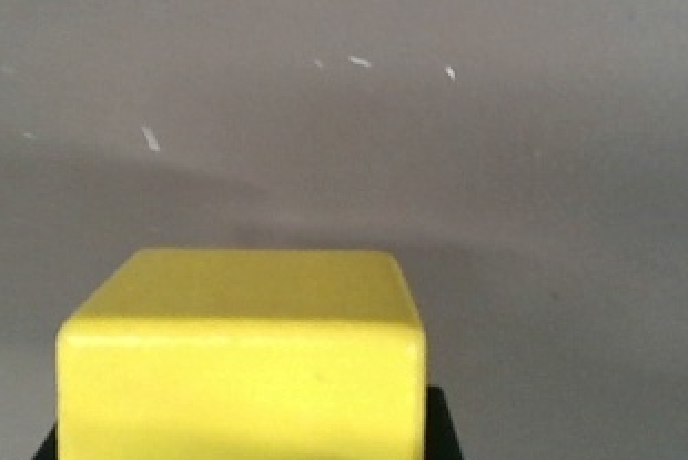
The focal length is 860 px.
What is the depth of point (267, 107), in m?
0.21
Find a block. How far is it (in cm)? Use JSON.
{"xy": [240, 390], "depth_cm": 11.6}
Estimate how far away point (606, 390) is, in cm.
22.4
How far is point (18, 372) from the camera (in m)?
0.23
